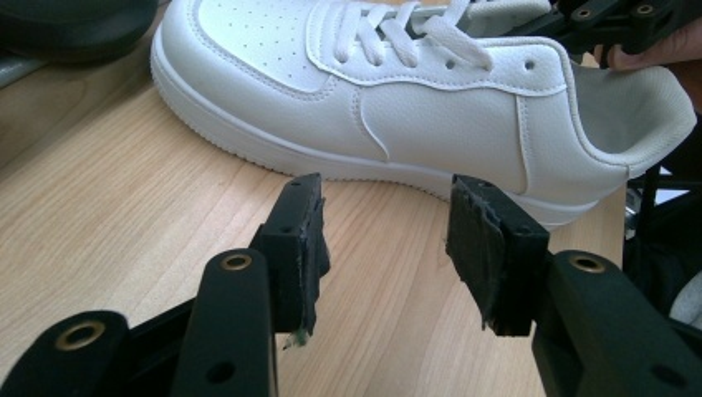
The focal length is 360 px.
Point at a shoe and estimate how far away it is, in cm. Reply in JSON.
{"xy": [346, 90], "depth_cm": 16.4}
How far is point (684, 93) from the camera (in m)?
0.186
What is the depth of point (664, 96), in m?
0.187
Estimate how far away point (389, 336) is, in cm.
18.1
